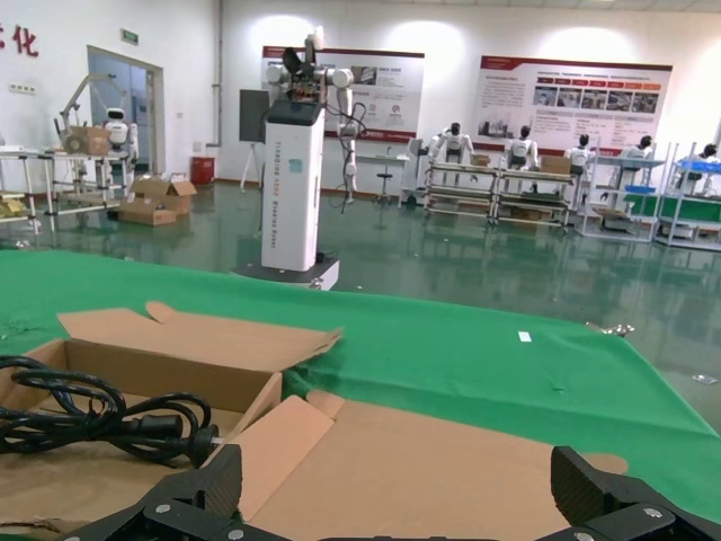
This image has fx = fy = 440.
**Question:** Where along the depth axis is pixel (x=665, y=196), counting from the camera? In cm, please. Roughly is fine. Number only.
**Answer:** 505

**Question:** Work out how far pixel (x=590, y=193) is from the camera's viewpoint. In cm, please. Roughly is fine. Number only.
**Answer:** 548

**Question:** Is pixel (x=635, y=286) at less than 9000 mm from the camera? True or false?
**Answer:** True.

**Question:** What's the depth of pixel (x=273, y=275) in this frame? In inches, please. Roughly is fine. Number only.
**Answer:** 101

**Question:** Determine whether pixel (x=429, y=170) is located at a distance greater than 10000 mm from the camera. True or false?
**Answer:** False.

